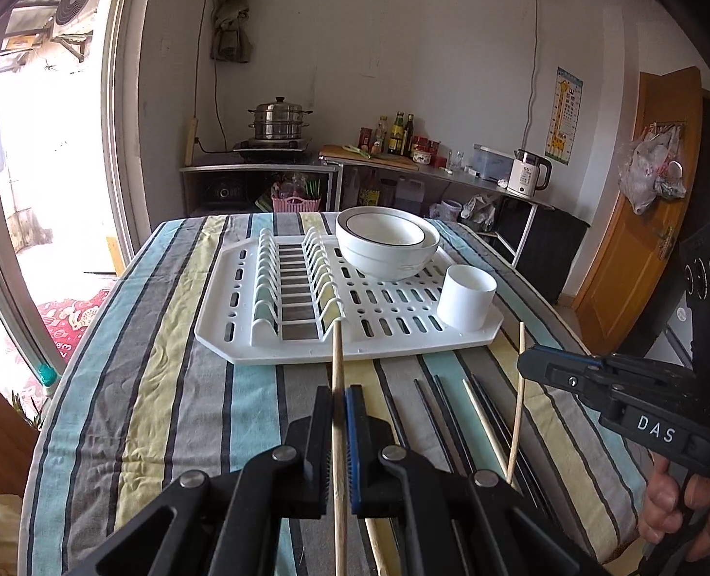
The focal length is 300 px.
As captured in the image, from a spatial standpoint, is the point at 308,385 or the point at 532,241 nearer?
the point at 308,385

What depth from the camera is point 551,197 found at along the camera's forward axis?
67.45 inches

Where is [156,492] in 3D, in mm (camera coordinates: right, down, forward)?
(-155, 157, 154)

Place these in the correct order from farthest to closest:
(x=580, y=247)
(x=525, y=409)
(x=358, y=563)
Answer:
(x=580, y=247) → (x=525, y=409) → (x=358, y=563)

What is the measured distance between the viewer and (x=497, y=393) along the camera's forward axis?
294 mm

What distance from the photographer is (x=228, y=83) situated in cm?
129.4

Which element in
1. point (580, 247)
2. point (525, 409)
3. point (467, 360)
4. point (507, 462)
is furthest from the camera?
point (580, 247)

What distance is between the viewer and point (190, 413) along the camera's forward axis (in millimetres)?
223

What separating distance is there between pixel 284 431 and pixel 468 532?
0.678ft

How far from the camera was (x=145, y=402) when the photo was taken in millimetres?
221

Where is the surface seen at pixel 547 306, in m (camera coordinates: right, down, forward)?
(0.358, 0.026, 0.473)

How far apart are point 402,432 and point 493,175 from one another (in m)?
1.594

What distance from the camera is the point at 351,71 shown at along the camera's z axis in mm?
1334

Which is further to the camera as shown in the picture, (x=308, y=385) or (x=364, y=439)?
(x=308, y=385)

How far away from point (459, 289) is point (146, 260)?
0.499m

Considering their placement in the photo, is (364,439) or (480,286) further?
(480,286)

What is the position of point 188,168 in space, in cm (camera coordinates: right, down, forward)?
(-73.4, -56.3, 112.8)

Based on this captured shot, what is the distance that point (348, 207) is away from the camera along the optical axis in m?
1.624

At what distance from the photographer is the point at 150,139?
2.824 feet

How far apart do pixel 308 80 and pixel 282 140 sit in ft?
1.621

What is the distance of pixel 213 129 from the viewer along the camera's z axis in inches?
52.69

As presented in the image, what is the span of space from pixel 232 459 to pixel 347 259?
11.85 inches

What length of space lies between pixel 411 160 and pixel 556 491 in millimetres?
1538
